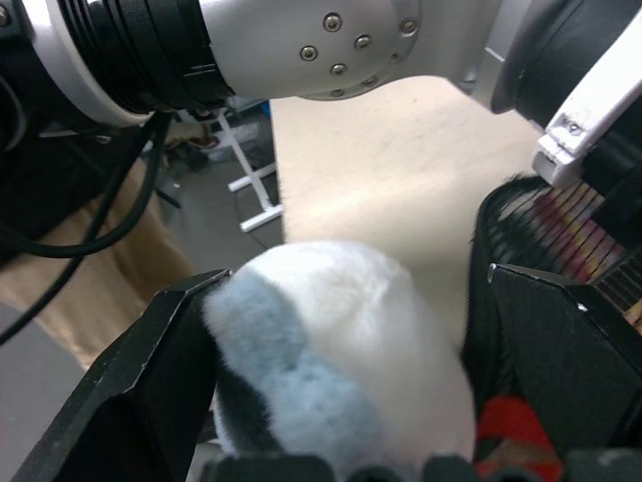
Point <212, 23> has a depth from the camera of 10.4 cm.
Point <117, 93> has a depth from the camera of 12.6 cm.
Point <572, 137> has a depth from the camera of 9.5 cm.
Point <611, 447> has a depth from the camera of 6.2 cm.
